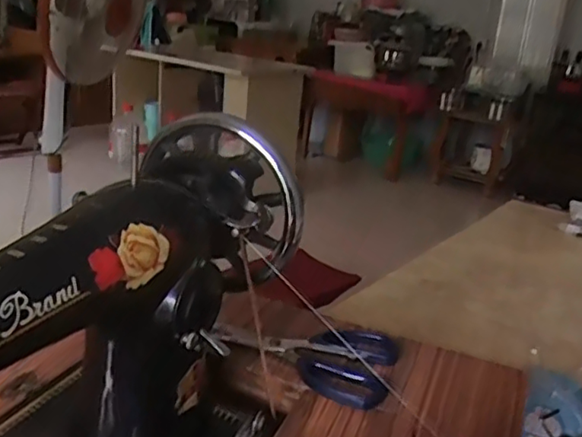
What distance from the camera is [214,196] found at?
411 millimetres

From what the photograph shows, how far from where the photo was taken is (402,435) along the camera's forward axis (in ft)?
1.476

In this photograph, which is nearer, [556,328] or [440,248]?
[556,328]

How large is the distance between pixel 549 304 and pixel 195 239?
1054 mm

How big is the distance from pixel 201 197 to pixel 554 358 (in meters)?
0.930

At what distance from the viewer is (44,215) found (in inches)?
81.45

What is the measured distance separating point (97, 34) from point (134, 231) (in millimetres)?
2421

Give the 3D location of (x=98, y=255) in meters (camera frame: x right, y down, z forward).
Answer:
(-0.100, 0.019, 0.313)

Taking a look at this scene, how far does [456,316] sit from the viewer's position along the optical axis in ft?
3.842

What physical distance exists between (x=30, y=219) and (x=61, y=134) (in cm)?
32.6

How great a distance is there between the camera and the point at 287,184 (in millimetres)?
438

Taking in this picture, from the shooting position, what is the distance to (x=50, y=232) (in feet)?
1.022

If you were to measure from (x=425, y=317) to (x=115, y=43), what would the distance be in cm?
193.2

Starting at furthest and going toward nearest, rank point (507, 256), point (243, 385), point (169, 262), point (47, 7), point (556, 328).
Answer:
point (47, 7)
point (507, 256)
point (556, 328)
point (243, 385)
point (169, 262)

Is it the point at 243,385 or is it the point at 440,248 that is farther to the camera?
the point at 440,248

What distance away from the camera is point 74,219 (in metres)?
0.323

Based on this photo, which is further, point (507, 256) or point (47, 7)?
point (47, 7)

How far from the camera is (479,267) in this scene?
144.9 cm

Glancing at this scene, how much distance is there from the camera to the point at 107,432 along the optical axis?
0.386 metres

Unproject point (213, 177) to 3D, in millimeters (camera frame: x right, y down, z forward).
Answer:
(-53, -28, 416)

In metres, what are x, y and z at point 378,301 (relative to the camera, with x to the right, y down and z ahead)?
(0.174, 0.164, 1.206)

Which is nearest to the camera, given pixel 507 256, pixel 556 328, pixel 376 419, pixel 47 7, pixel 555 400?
pixel 376 419

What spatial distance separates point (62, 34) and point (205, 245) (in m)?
1.584
